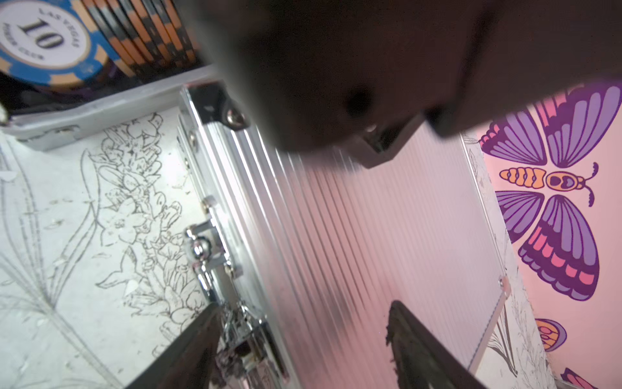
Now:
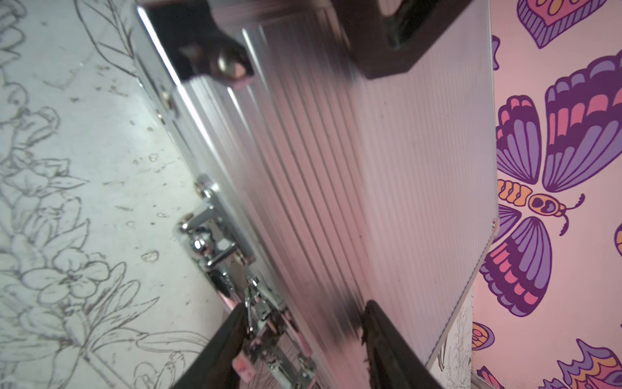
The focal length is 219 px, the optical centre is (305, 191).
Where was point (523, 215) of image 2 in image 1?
[546, 196]
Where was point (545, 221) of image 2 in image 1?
[569, 196]
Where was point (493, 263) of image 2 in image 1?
[534, 250]
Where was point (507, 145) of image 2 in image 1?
[507, 136]
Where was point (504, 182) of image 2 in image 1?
[516, 169]
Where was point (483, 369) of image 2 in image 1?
[567, 371]
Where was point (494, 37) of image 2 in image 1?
hidden
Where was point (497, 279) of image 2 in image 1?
[545, 266]
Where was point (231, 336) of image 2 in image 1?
on the gripper
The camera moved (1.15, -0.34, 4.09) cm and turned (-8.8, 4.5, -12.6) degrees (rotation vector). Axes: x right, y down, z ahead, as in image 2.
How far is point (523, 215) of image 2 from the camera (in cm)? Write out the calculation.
Same point in image 1: (546, 196)
Lens distortion: small
Corrected for the turn = (546, 196) rotated by (8.8, -4.5, 12.6) degrees = (506, 210)
Shift in x = 506 − 523 = -17 px
Pixels from centre = 506 − 305 = 201 px
Depth = (focal length × move right − pixels from centre × move ahead) ÷ shift = (219 × 1.15 − 201 × 4.09) ÷ (-17) = (251.85 − 822.09) ÷ (-17) = -570.24 ÷ (-17) = 33.5 cm
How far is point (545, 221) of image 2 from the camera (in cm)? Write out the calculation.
Same point in image 1: (569, 196)
Lens distortion: small
Corrected for the turn = (569, 196) rotated by (8.8, -4.5, 12.6) degrees = (525, 214)
Shift in x = 525 − 545 = -20 px
Pixels from centre = 525 − 305 = 220 px
Depth = (focal length × move right − pixels from centre × move ahead) ÷ shift = (219 × 1.15 − 220 × 4.09) ÷ (-20) = (251.85 − 899.8) ÷ (-20) = -647.95 ÷ (-20) = 32.4 cm
